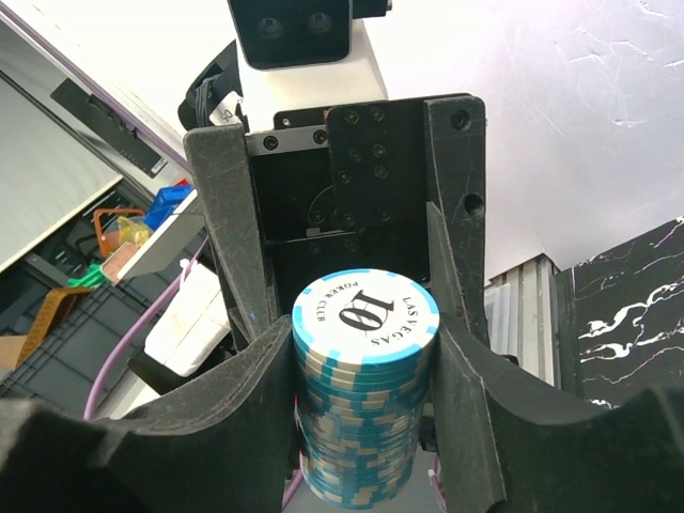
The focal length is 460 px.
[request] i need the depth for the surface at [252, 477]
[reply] approx. 0.087 m
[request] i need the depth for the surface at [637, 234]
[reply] approx. 0.550 m
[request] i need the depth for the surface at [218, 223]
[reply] approx. 0.164 m
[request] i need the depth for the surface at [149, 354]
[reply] approx. 0.451 m
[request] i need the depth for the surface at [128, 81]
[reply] approx. 0.642 m
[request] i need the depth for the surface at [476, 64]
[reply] approx. 0.517 m
